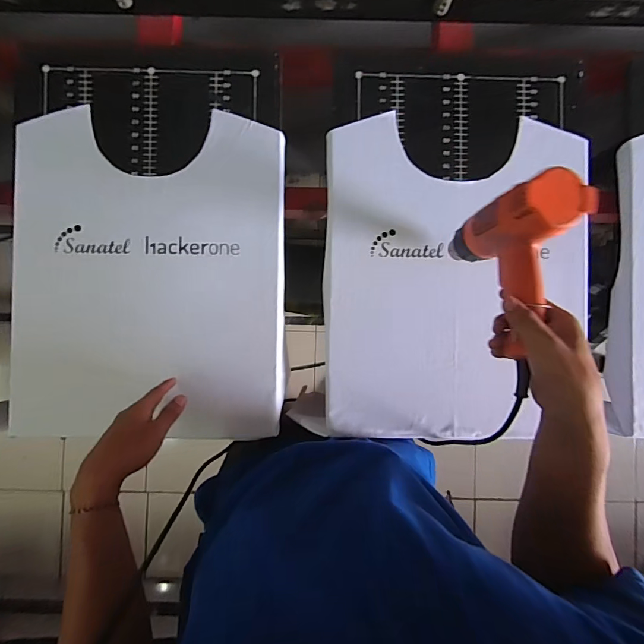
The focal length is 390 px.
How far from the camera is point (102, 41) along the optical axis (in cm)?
63.0

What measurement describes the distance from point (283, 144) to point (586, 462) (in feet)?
1.860

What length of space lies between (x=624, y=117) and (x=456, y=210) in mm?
322

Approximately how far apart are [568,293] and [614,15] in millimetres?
449

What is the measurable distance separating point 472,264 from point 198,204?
0.435m

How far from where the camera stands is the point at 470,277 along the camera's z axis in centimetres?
60.4

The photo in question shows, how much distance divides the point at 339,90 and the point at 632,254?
534 mm

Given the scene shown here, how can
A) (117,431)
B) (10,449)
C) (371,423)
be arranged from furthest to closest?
1. (10,449)
2. (371,423)
3. (117,431)

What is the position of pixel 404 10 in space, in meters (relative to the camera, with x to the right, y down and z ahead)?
(0.128, -0.484, 0.609)

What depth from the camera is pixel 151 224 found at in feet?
1.981

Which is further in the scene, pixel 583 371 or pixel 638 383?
pixel 638 383

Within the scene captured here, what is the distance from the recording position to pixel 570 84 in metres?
0.631

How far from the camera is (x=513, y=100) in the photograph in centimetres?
62.8

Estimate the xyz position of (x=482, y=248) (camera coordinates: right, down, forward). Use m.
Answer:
(0.194, -0.088, 0.472)

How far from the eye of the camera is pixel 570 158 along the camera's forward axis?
617 mm

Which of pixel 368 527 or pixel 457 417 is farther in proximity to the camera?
pixel 457 417

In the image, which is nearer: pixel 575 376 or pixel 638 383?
pixel 575 376

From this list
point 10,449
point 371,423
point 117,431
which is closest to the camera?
point 117,431

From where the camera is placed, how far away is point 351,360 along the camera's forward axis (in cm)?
60.2

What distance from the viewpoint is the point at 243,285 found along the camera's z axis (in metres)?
0.601

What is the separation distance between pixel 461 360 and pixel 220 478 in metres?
0.427

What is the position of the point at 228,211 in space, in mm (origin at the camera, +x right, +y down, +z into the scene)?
(-145, -172, 608)

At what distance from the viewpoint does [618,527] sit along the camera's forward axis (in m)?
1.658
